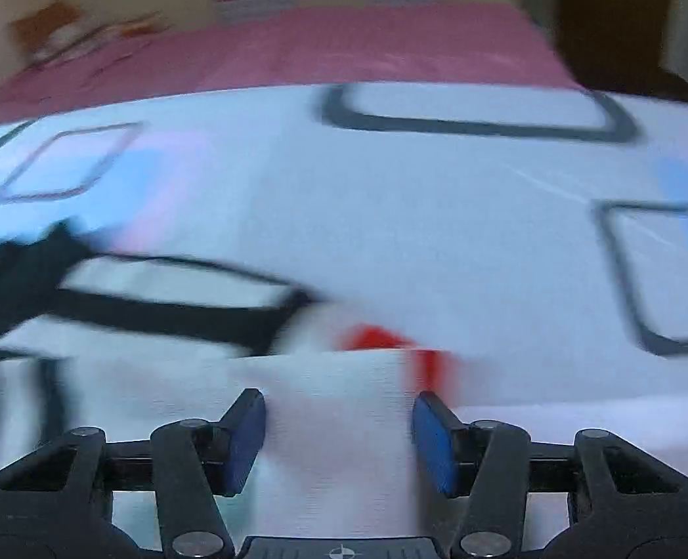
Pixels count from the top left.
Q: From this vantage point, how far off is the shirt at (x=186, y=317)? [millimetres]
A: 184 millimetres
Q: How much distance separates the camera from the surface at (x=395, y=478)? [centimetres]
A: 13.2 centimetres
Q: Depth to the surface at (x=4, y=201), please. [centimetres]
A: 28.9 centimetres
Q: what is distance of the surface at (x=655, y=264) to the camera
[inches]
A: 7.7 inches
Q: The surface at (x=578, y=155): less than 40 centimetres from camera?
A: yes
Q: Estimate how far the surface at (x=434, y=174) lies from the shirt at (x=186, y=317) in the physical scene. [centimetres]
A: 15.0 centimetres
